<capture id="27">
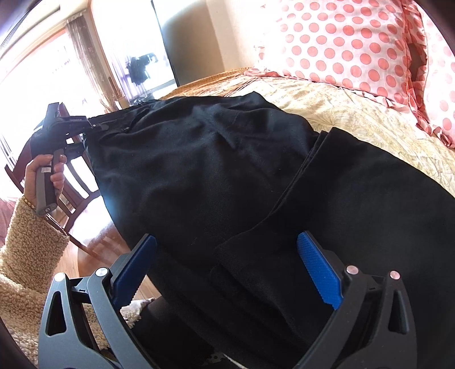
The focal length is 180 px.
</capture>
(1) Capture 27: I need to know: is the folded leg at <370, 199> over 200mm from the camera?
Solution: no
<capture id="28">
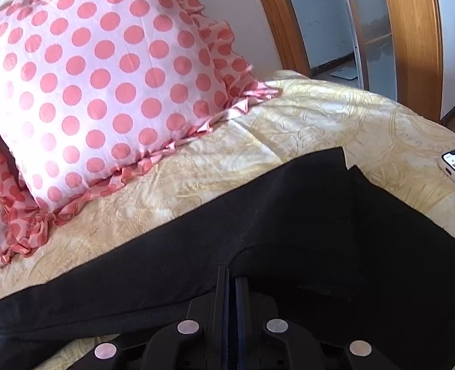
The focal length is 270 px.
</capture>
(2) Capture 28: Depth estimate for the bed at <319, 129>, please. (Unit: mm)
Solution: 297
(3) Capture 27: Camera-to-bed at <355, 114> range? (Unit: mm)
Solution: 219
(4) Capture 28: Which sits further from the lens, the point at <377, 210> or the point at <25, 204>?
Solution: point at <25, 204>
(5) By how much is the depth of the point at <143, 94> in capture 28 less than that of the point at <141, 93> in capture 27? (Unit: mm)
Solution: 2338
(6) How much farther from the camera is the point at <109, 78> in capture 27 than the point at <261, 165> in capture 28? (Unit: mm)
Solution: 1734
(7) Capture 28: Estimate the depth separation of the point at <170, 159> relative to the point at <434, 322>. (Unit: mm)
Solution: 254
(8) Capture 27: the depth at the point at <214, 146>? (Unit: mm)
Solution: 194
